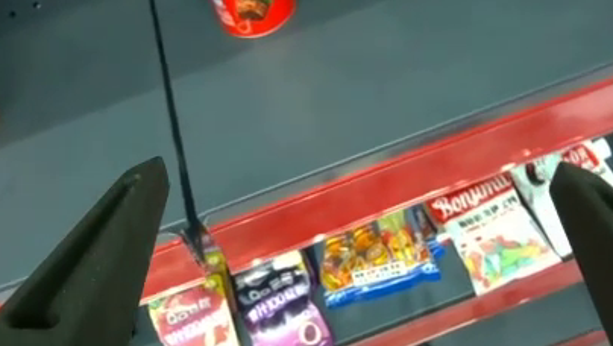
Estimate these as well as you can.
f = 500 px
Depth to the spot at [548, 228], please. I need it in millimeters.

About 671 millimeters.

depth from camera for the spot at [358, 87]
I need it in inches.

About 14.1 inches.

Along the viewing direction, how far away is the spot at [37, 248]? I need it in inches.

About 13.5 inches.

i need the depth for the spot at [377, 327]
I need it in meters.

About 0.660 meters.

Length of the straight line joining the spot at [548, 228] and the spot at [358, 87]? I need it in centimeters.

About 45.5 centimeters.

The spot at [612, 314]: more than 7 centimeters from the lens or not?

Yep.

